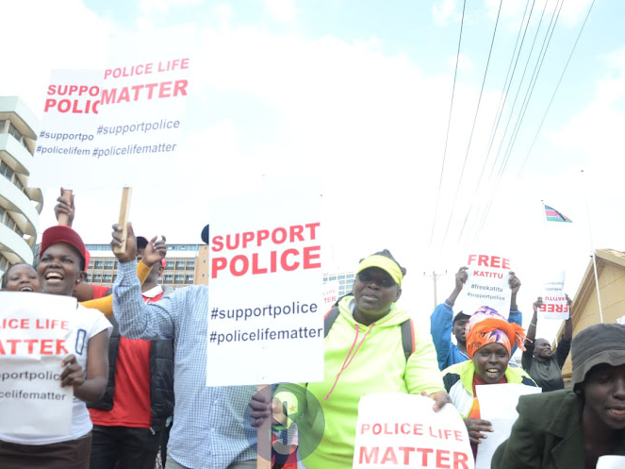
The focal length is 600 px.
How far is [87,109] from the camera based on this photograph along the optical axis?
4.07m

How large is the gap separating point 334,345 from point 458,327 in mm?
3091

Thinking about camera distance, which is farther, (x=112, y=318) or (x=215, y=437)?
(x=112, y=318)

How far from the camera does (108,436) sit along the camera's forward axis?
12.9 ft

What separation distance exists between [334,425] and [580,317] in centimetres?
1544

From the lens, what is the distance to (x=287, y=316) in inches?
123

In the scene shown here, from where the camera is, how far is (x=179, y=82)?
152 inches

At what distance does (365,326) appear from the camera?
369 cm

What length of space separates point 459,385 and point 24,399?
2.85m

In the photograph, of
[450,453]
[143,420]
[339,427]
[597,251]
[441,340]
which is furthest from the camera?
[597,251]

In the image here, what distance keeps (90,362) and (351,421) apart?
146 centimetres

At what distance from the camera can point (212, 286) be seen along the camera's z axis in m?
3.26

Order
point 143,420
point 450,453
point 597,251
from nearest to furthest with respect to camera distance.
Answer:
1. point 450,453
2. point 143,420
3. point 597,251

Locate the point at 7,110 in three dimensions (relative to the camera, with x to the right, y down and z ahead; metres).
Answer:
(-25.30, -10.23, 49.85)

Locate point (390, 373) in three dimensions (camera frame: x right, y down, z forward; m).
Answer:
(0.45, 0.80, 3.45)

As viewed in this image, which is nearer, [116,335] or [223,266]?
[223,266]

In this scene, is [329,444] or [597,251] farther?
[597,251]

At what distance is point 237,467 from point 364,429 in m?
0.76

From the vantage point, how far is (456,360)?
5.52 m

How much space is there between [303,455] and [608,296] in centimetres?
1334

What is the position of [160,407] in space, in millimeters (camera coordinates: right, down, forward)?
(-1022, 1162, 4037)

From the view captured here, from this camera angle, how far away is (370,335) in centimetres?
361

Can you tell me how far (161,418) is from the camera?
4.08 m
